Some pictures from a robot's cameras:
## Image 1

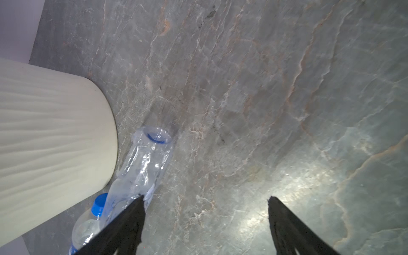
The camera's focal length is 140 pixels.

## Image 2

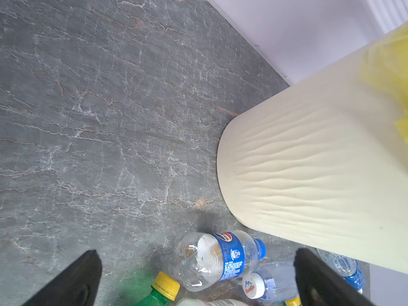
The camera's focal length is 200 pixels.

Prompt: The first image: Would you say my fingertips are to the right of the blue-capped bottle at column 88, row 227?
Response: yes

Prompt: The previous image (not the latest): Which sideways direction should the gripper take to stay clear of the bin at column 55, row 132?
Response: right

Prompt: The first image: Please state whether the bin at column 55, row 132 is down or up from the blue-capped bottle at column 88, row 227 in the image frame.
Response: up

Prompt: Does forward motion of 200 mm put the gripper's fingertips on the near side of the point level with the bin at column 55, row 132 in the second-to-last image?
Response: no

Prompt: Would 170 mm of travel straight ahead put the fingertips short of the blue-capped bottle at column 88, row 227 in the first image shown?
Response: no

